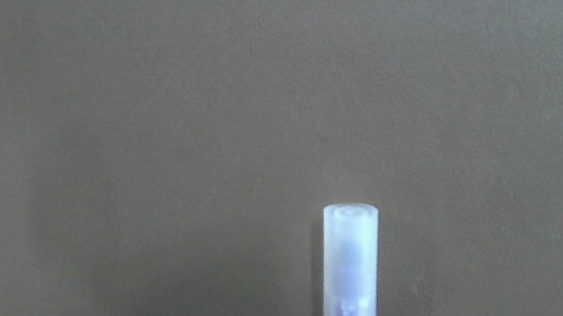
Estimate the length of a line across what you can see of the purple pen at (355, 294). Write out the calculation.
Physical size: about 1.6 cm
Edge pixels: (323, 294), (375, 294)
Size in the image = 375 - 323 = 52 px
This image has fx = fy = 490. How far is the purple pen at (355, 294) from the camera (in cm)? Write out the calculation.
Distance from the camera = focal length * physical size / size in the image = 490 * 1.6 / 52 = 15.1 cm
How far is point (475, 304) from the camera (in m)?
0.159
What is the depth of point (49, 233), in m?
0.154
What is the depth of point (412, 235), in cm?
15.5
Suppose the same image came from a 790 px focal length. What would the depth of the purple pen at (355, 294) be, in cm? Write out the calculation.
Distance from the camera = focal length * physical size / size in the image = 790 * 1.6 / 52 = 24.3 cm
